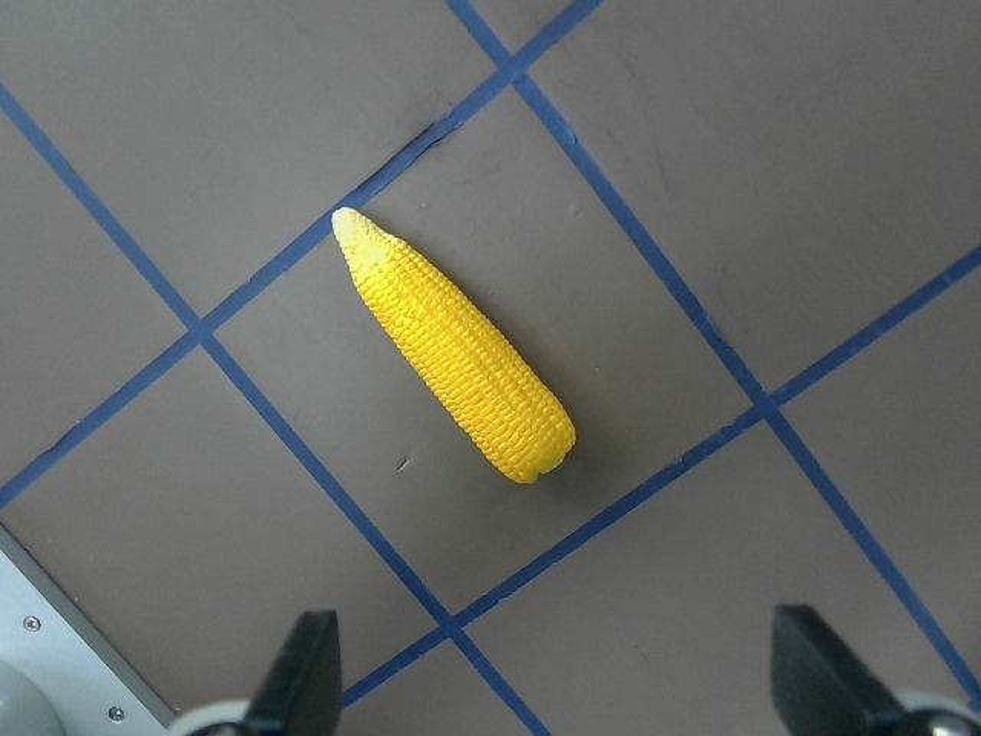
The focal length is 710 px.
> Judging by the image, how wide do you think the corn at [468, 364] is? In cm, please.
4.6 centimeters.
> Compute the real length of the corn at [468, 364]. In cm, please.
18.3 centimeters.
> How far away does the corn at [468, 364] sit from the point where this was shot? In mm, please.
375 millimeters.
